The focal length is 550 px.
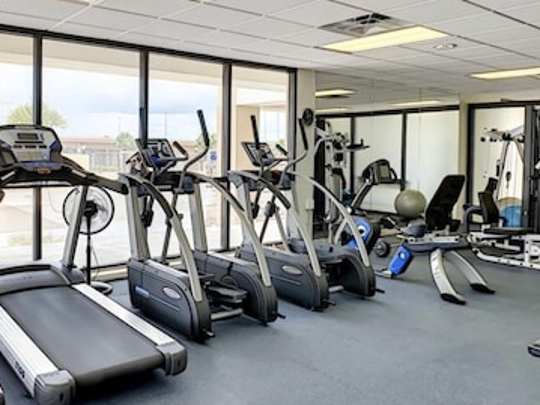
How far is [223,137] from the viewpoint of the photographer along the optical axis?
24.2ft

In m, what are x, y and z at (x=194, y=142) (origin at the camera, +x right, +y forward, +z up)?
(-0.93, 6.67, 0.74)

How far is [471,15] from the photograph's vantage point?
4733 millimetres

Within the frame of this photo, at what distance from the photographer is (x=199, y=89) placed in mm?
7086

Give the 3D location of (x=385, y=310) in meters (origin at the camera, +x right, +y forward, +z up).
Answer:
(1.04, 5.19, -0.99)

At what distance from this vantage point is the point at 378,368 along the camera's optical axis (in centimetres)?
379

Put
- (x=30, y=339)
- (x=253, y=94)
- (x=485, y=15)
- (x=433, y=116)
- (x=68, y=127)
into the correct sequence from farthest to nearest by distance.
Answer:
(x=433, y=116) > (x=253, y=94) > (x=68, y=127) > (x=485, y=15) > (x=30, y=339)

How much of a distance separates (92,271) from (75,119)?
1.69 metres

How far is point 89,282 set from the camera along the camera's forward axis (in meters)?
4.89

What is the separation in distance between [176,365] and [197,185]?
226cm

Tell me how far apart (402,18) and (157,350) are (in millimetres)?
3399

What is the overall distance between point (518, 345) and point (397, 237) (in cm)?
493

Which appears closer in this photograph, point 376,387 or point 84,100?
point 376,387

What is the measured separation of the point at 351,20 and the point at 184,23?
149 cm

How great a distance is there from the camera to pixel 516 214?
9731mm

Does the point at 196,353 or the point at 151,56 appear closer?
the point at 196,353

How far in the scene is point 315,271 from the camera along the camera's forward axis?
16.7ft

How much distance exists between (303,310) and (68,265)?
2.13 m

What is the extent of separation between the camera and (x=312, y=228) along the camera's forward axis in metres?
8.41

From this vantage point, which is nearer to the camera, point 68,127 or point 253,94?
point 68,127

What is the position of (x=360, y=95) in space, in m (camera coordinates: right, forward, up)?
(1.64, 10.40, 1.98)

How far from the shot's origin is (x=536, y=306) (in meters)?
5.53

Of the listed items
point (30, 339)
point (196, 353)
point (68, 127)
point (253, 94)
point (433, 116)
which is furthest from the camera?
point (433, 116)
